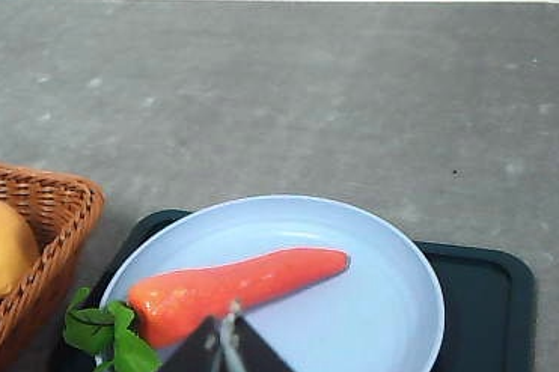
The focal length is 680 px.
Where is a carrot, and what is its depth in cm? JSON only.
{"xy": [172, 301], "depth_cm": 38.5}
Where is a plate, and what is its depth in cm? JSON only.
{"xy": [359, 333], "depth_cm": 39.3}
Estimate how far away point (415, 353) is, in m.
0.363
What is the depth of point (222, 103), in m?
0.630
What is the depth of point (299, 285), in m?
0.417
